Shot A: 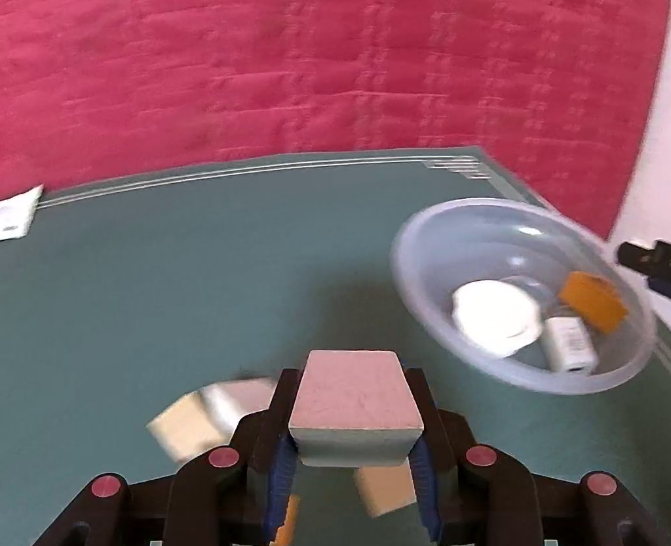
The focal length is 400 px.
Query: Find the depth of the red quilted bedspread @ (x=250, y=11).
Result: The camera is 40.4cm from the red quilted bedspread @ (x=250, y=11).
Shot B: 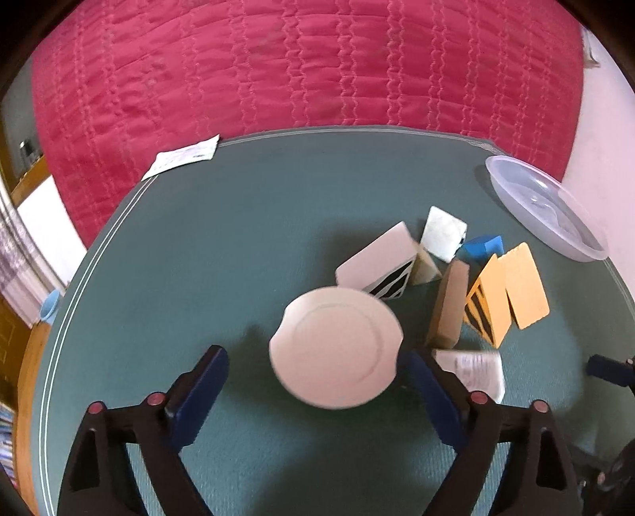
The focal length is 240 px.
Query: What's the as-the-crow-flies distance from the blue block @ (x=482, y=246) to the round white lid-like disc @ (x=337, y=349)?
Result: ~14.7cm
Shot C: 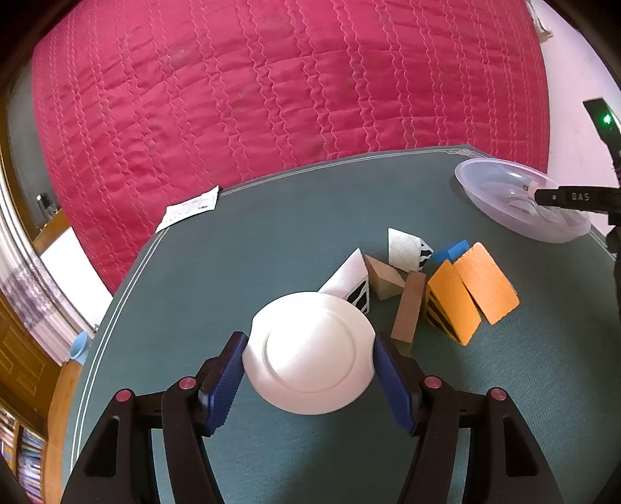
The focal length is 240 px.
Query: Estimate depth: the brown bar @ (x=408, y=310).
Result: The depth is 14.2cm.
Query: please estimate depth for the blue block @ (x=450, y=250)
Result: About 18.3cm from the camera.
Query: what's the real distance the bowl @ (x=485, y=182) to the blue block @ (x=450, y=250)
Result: 23.1cm or so.
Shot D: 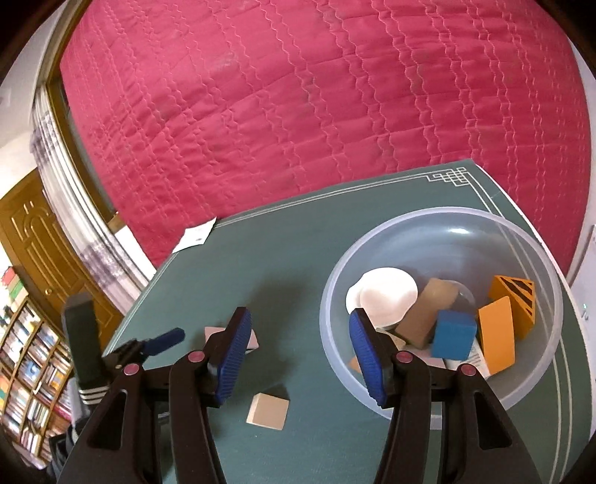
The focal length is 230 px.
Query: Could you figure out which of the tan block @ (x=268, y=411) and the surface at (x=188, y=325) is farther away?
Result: The surface at (x=188, y=325), by depth.
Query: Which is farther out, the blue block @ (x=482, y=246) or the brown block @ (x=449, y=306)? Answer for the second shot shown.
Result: I'd go with the blue block.
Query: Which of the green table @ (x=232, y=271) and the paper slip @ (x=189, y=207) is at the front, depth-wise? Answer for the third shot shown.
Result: I'd say the green table.
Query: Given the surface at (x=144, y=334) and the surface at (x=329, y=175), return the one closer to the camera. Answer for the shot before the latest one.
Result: It looks like the surface at (x=144, y=334) is nearer.
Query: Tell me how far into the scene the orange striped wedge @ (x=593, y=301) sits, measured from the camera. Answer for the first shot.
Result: It's roughly 28.2cm from the lens.
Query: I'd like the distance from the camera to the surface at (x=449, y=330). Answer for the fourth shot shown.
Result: It's roughly 12.1cm from the lens.
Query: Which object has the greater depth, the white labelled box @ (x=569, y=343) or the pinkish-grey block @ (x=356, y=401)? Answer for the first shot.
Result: The white labelled box is deeper.
